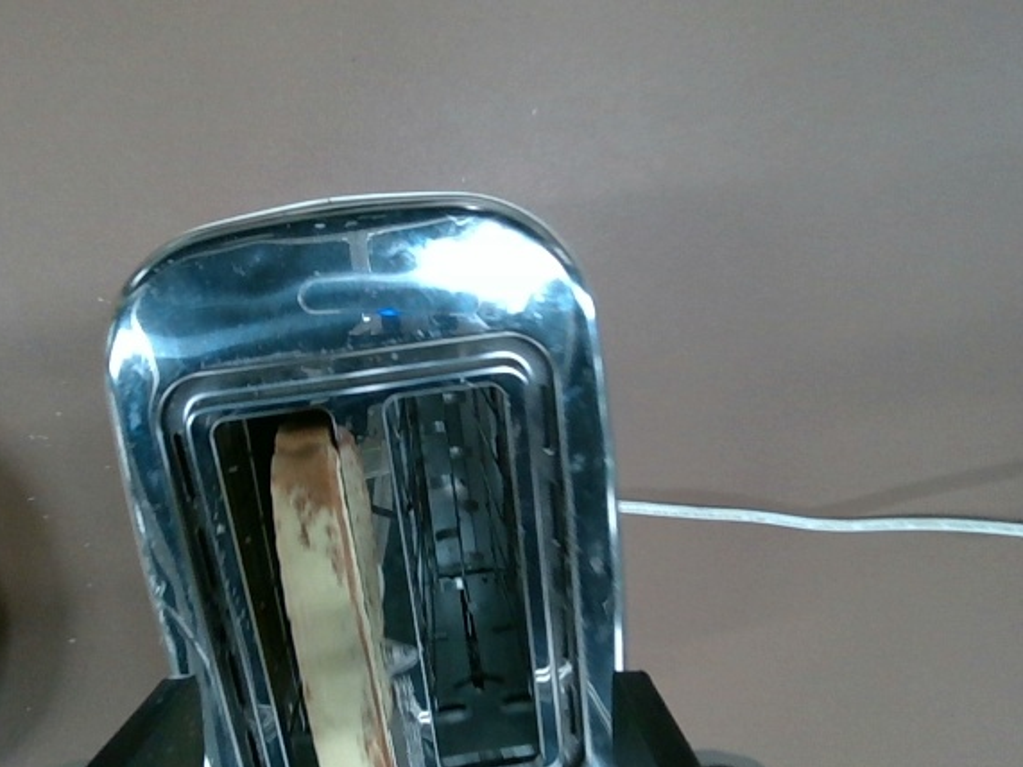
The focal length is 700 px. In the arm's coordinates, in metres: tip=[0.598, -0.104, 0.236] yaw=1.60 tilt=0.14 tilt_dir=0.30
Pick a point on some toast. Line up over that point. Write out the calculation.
Toast: at (335, 608)
Where the gripper would land: (410, 570)
Offset right in the image ≈ -0.020 m
Offset up in the image ≈ 0.004 m
Image right, in the arm's axes = (cos(yaw), sin(yaw)) = (cos(1.60), sin(1.60)) = (-0.029, 1.000)
Image up, in the arm's axes = (-sin(yaw), cos(yaw)) = (-1.000, -0.029)
Move = offset right · image right + offset up · image up = -0.020 · (-0.029, 1.000) + 0.004 · (-1.000, -0.029) = (-0.003, -0.020) m
New position = tip + move = (0.598, -0.104) + (-0.003, -0.020) = (0.595, -0.124) m
Distance to move = √((-0.003)² + (-0.020)²) = 0.02022 m
Lined up already (within 0.02 m)? 0.02022 ≥ 0.02, so no
